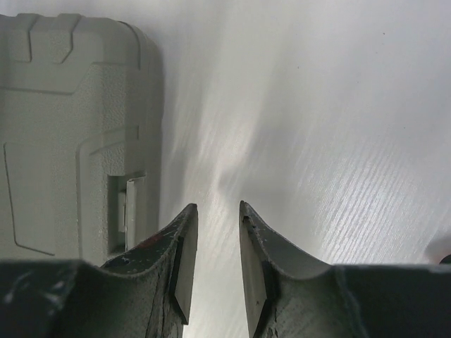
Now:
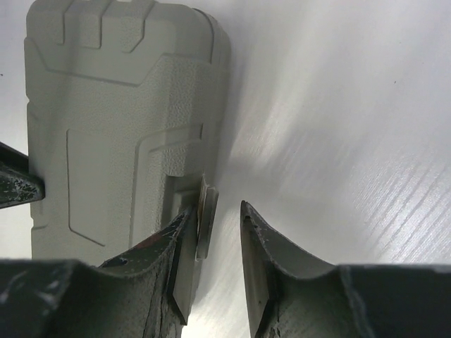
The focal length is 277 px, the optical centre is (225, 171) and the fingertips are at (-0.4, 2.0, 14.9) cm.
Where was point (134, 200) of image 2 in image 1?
[80, 203]
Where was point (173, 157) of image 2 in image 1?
[113, 157]
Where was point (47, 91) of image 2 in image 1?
out of view
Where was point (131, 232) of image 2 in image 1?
[80, 235]
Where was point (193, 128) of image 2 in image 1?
[129, 129]
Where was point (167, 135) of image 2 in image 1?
[104, 138]
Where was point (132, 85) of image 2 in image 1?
[66, 94]
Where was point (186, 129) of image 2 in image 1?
[122, 130]
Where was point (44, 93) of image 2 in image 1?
out of view
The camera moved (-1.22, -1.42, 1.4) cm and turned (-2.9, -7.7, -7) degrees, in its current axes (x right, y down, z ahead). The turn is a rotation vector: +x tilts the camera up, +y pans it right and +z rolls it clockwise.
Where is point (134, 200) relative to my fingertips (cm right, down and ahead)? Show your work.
Match in image 1: (80, 203)
Lens distortion: small
Without the rotation = (80, 203) rotated by (2.9, 7.7, 7) degrees = (123, 173)
Disparity in y = 173 - 200 = -27 px
Pixels from centre = 173 - 171 = 2 px
Depth = (focal length * move down - pixels from centre * move ahead) / disparity = (277 * (-1.42) - 2 * 1.4) / (-27) = (-393.34 - 2.8) / (-27) = -396.14 / (-27) = 14.7 cm
Right of the camera = (x - centre x) * depth / focal length = (134 - 225) * 14.7 / 277 = -4.8 cm
Down from the camera = (y - centre y) * depth / focal length = (200 - 171) * 14.7 / 277 = 1.5 cm
Offset = (right, down, depth) - fingertips = (-4.8, 1.5, 14.7) - (-0.4, 2.0, 14.9) = (-4.4, -0.5, -0.2) cm
Would closing now pinch that exact spot? maybe
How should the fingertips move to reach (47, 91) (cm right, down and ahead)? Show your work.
Match in image 1: out of view, so can't triangulate
Estimated depth ~ 15.4 cm
Right of the camera = (x - centre x) * depth / focal length = (47 - 225) * 15.4 / 277 = -9.9 cm
Down from the camera = (y - centre y) * depth / focal length = (91 - 171) * 15.4 / 277 = -4.4 cm
Offset = (right, down, depth) - fingertips = (-9.9, -4.4, 15.4) - (-0.4, 2.0, 14.9) = (-9.5, -6.4, 0.5) cm
Would closing now pinch that exact spot? no
